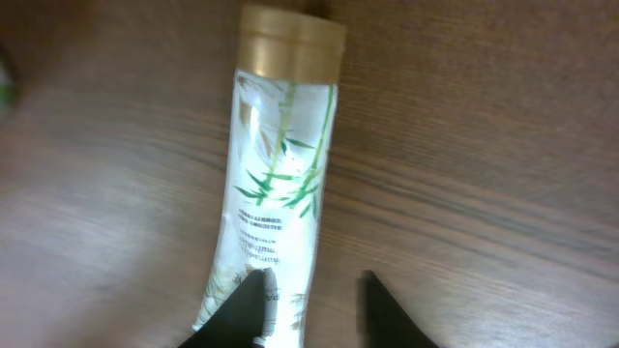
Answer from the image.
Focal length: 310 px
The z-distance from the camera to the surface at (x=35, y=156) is 24.6 centimeters.
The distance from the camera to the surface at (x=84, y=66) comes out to 21.3 centimeters.
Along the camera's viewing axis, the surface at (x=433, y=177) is 17.1 centimeters out.
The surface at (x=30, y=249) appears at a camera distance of 27.6 centimeters.
